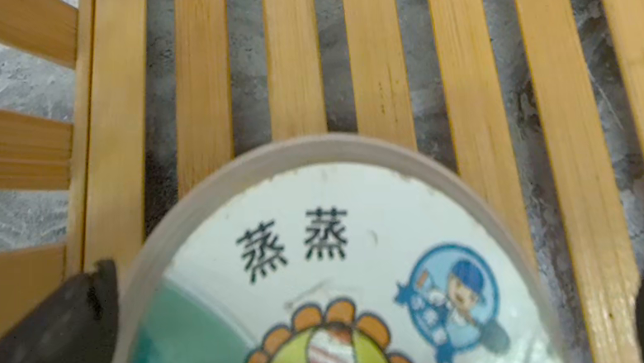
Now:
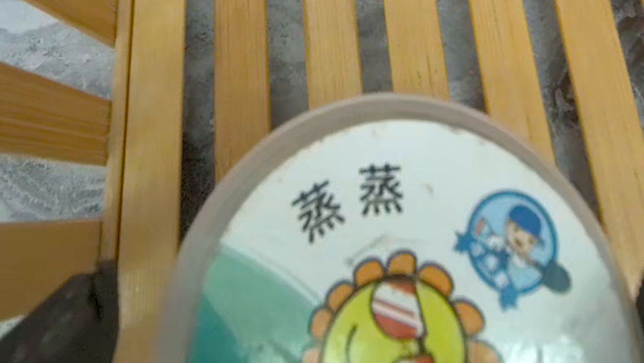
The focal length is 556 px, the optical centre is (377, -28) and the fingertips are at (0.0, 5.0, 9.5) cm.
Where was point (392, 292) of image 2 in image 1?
[329, 340]
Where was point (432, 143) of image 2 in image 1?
[379, 189]
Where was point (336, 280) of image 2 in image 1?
[274, 324]
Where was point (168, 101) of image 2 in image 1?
[131, 122]
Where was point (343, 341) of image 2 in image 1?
out of view
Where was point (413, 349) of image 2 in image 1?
out of view
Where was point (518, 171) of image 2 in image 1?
[464, 223]
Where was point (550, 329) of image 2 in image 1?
out of view
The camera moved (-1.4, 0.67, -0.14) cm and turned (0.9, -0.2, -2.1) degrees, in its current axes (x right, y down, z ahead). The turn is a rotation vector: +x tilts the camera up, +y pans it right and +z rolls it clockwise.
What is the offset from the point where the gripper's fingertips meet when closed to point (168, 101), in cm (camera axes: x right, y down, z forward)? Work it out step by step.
In image 1: (131, 122)
Lens distortion: small
Without the rotation = (131, 122) rotated by (-0.9, 0.2, 2.1) degrees = (127, 122)
Parallax in x = 127 - 168 = -41 px
Pixels from centre = 127 - 377 = -250 px
Depth = (focal length * move right - pixels from centre * move ahead) / parallax = (556 * (-1.4) - (-250) * (-0.14)) / (-41) = (-778.4 - 35) / (-41) = -813.4 / (-41) = 19.8 cm
Right of the camera ~ -7.4 cm
Down from the camera ~ 4.3 cm
From the fingertips = (right, down, depth) - fingertips = (-7.4, 4.3, 19.8) - (0.0, 5.0, 9.5) = (-7.4, -0.7, 10.3) cm
Between the fingers? no
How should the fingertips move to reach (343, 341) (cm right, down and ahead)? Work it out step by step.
In image 1: out of view, so can't triangulate
Estimated depth ~ 8.9 cm
Right of the camera ~ -0.5 cm
Down from the camera ~ 5.5 cm
From the fingertips = (right, down, depth) - fingertips = (-0.5, 5.5, 8.9) - (0.0, 5.0, 9.5) = (-0.5, 0.5, -0.6) cm
Between the fingers? yes
